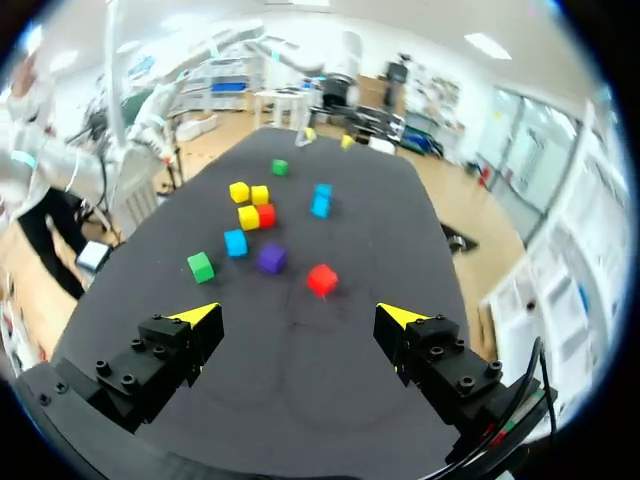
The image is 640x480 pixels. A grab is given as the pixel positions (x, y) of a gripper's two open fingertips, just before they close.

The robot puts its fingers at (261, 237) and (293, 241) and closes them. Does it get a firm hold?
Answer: No

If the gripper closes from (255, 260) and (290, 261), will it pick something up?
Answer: Yes

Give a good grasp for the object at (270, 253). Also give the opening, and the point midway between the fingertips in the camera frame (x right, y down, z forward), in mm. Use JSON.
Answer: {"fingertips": [[255, 254], [290, 272]], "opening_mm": 66, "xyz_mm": [-53, 47, 323]}

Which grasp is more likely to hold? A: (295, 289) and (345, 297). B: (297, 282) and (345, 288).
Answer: B

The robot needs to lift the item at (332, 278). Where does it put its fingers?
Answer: [[300, 290], [341, 277]]

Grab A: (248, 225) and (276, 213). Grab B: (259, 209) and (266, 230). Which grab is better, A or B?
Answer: B

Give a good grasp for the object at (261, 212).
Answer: [[234, 217], [279, 216]]

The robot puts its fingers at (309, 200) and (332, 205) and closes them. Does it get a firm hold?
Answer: Yes

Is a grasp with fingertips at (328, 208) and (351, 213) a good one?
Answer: No

